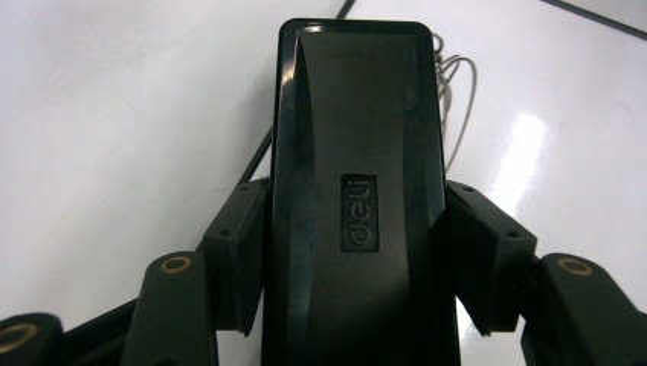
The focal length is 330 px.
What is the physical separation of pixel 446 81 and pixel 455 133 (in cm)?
2.3

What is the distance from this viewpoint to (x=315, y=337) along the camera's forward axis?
0.245ft

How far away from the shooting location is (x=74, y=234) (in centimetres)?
12.8

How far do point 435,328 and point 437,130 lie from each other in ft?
0.161

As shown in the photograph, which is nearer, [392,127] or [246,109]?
[392,127]

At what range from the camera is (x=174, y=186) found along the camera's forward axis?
0.132m

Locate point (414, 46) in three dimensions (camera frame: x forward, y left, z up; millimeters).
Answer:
(93, -25, 38)

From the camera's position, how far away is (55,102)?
14.2 cm

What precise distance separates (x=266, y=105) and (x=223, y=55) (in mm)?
32

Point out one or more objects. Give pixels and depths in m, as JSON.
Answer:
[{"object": "eraser", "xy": [354, 153], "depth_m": 0.085}]

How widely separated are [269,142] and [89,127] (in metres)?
0.078

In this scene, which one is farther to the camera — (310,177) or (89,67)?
(89,67)

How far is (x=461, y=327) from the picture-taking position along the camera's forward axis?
10.6cm

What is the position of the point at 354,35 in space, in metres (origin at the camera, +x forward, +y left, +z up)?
(0.093, -0.009, 0.041)

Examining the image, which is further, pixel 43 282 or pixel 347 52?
pixel 43 282

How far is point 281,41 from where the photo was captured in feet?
0.306

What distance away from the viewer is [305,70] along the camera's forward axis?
0.090 m

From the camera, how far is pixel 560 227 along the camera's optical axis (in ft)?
0.400
